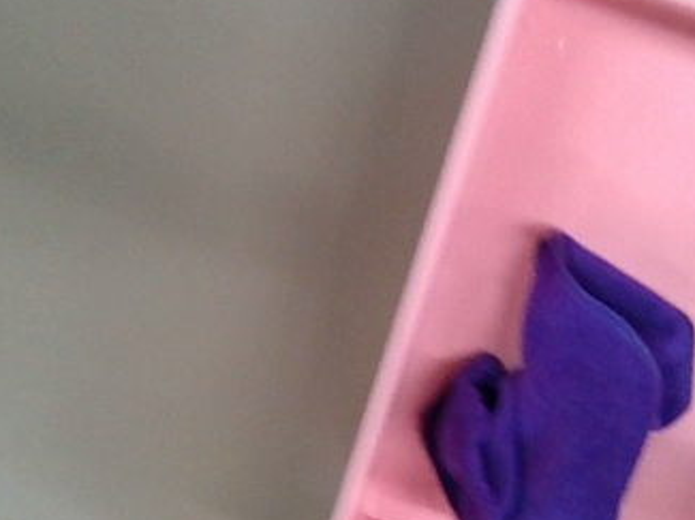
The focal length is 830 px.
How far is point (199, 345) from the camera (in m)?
0.45
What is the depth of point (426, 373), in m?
0.44
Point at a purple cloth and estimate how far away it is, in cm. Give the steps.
Location: (533, 446)
Edges: (459, 368), (627, 479)
Apparent span = √((627 − 459)² + (479 − 368)²) = 201 px
Real span ≈ 9.9 cm
Depth = focal length × real span ÷ apparent span = 830 × 9.9 ÷ 201 = 40.9 cm
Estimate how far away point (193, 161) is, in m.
0.40
